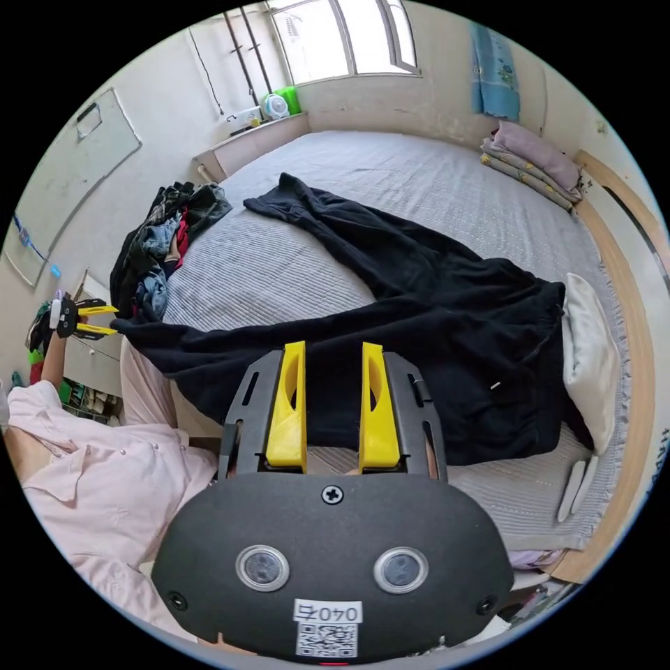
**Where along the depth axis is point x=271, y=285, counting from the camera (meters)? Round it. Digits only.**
0.47

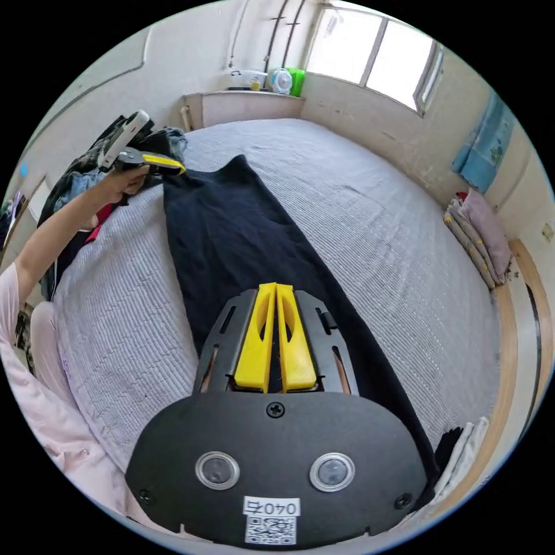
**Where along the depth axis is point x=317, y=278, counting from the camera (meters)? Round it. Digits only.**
0.31

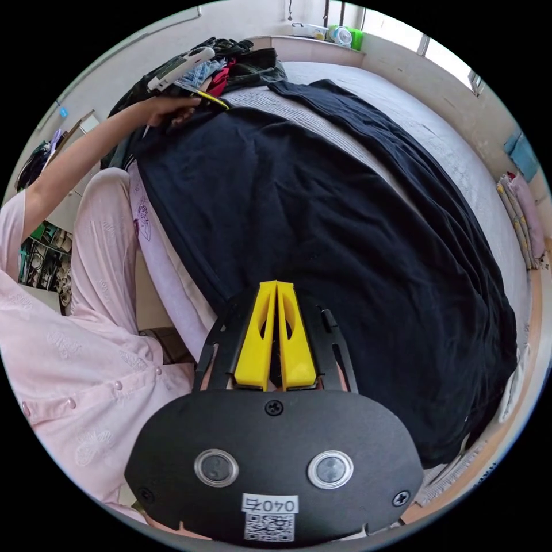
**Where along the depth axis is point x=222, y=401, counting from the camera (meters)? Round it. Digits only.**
0.05

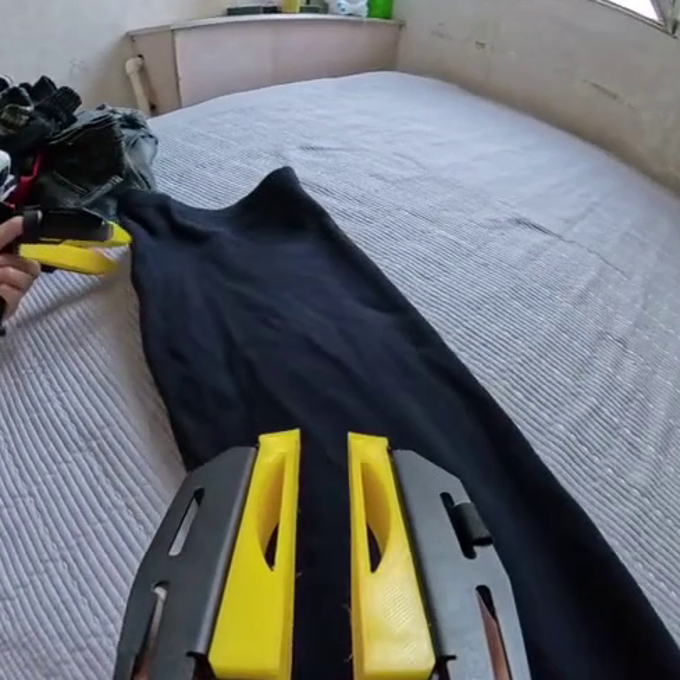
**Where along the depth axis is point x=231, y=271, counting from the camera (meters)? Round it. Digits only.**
0.47

